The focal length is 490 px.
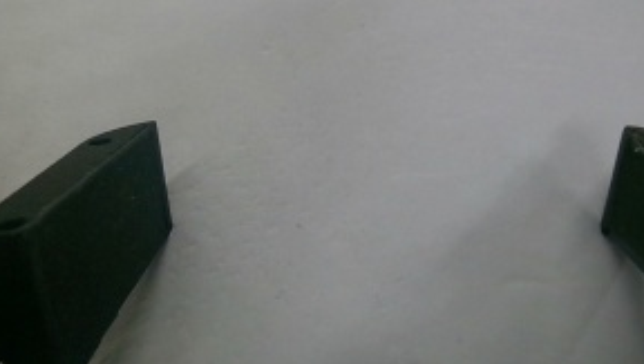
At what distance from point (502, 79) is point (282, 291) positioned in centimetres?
6.9

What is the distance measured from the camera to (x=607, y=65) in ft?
0.368

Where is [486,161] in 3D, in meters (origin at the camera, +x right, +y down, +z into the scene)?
(0.036, -0.004, 0.103)

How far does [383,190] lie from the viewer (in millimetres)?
102

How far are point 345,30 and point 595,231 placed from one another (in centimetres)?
7.2

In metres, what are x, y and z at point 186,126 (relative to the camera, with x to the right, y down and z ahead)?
(-0.029, -0.012, 0.109)

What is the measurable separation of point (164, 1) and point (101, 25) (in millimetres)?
16

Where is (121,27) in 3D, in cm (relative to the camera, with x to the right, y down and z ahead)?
(-4.8, -3.8, 11.9)

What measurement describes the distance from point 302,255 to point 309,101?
0.035 metres

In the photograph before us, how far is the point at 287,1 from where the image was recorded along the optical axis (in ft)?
0.398

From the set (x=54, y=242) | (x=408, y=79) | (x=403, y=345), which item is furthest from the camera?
(x=408, y=79)

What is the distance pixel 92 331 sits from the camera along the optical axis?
0.071 meters

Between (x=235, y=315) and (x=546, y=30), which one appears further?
(x=546, y=30)

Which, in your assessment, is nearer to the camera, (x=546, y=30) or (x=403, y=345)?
(x=403, y=345)

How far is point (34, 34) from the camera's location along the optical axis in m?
0.119

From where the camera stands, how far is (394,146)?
0.105 m

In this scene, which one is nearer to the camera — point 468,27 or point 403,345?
point 403,345

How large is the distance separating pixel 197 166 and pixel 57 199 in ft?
0.136

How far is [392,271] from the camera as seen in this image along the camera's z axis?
95 millimetres

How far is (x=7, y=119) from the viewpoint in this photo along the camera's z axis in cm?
11.1

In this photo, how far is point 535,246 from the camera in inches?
3.78

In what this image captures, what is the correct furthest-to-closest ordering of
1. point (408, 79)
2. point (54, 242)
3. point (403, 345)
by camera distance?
point (408, 79) → point (403, 345) → point (54, 242)
